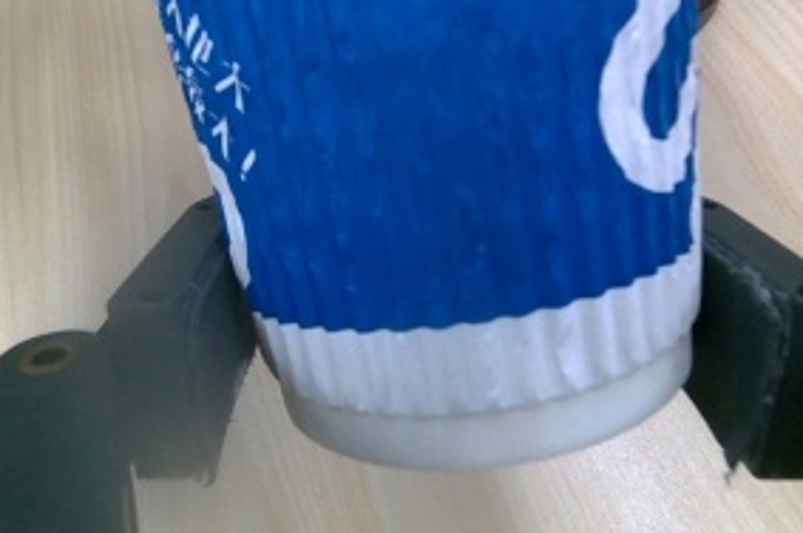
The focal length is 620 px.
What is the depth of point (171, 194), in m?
0.219
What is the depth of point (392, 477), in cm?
16.6
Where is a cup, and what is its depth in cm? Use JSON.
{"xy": [429, 15], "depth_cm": 5.6}
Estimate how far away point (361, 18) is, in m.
0.057
